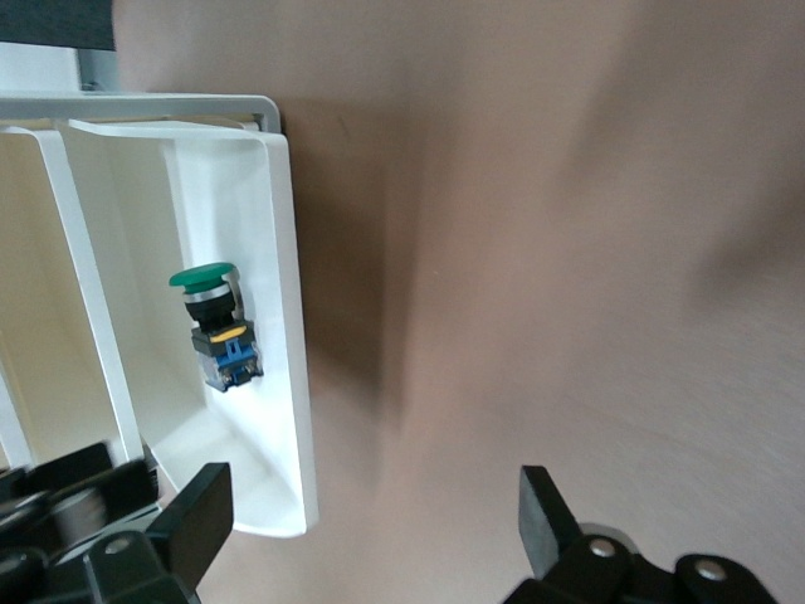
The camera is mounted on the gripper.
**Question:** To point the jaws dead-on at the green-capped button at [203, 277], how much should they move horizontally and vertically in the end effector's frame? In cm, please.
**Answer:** Left 12.2 cm; up 6.8 cm

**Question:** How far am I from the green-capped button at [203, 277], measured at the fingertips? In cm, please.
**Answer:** Approx. 21.1 cm

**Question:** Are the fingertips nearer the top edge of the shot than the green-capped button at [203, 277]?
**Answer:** No

